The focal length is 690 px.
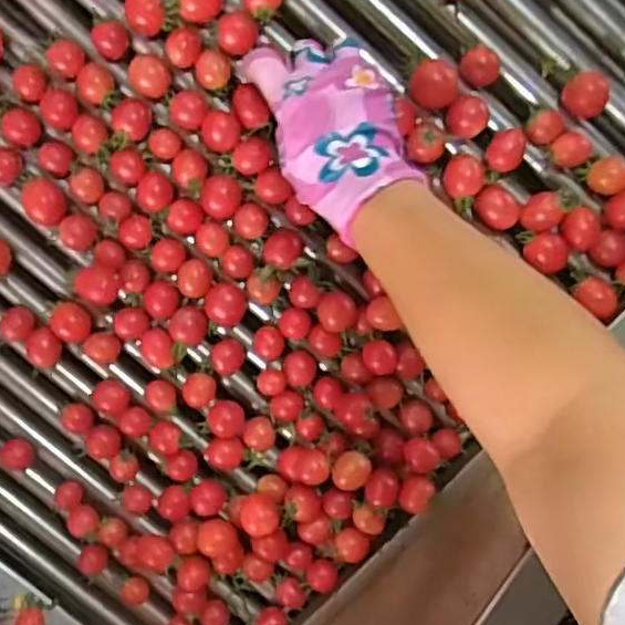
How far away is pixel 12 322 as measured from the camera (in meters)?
0.54

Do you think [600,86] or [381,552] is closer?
[600,86]

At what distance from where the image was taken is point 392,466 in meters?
0.56

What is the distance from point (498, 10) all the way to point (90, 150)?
320mm

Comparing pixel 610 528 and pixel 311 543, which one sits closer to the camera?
pixel 610 528

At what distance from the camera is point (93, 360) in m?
0.55

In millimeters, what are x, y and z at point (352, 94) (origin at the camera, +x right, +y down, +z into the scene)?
(24, -136, 451)

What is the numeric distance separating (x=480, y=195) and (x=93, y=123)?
0.30m

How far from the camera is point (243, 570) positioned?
58.4 centimetres

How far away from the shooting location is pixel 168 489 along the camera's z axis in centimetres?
56.7

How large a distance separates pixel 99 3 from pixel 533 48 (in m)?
0.32

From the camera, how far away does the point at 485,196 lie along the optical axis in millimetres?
535

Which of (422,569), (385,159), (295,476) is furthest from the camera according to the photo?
(295,476)

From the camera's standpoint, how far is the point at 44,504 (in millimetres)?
579

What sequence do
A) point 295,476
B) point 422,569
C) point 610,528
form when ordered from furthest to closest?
1. point 295,476
2. point 422,569
3. point 610,528

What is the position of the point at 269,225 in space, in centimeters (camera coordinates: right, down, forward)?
(-3.5, -6.8, 55.2)

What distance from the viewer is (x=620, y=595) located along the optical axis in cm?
23.3

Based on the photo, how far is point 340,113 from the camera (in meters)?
0.45

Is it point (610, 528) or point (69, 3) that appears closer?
point (610, 528)

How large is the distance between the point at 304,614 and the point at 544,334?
397 mm

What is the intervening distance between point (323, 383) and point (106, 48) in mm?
302

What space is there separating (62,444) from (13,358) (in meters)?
0.08

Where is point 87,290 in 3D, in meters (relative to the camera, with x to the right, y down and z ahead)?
(-0.175, -0.017, 0.527)
